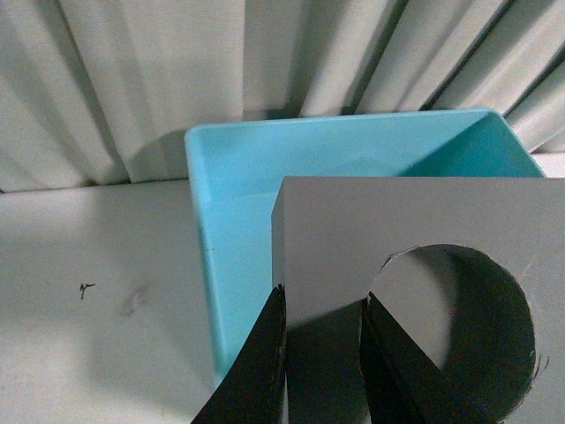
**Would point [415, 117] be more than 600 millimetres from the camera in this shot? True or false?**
false

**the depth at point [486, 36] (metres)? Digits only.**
0.299

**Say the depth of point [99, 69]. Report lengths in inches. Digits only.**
9.1

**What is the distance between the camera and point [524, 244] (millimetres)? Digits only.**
100

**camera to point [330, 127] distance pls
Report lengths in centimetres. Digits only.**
32.6

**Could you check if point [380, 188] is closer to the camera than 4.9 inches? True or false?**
true

